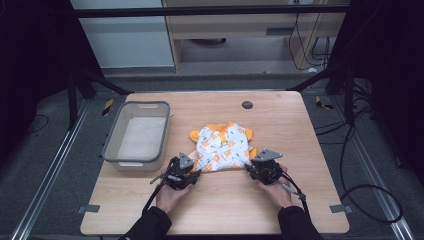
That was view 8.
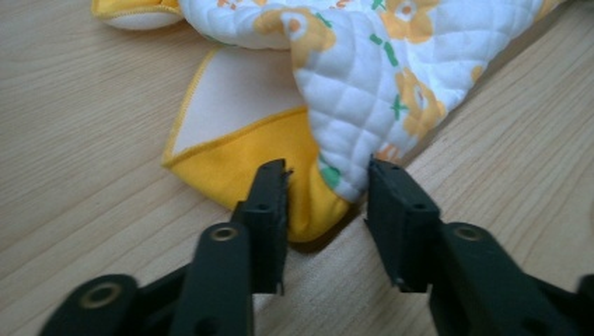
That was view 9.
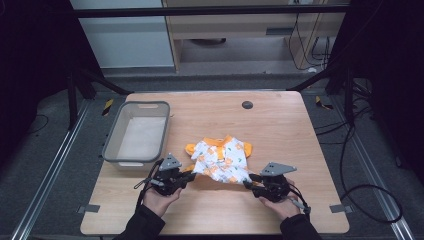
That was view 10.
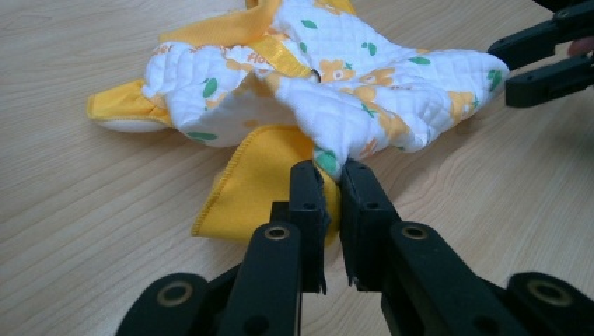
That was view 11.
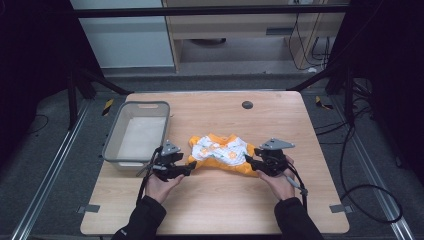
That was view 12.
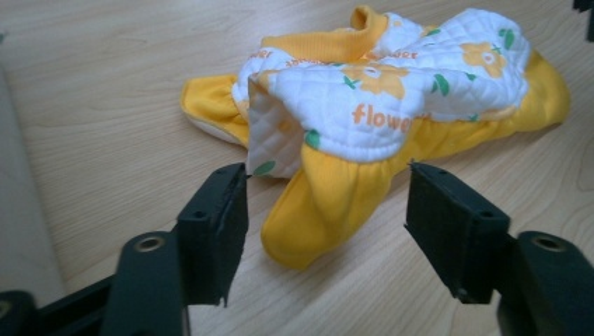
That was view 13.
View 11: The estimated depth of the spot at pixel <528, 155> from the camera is 241 mm.
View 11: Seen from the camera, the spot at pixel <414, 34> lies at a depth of 306 mm.
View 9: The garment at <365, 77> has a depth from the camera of 85 mm.
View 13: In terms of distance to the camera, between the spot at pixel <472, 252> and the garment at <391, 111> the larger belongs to the garment at <391, 111>.
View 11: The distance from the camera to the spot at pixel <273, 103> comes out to 119 mm.
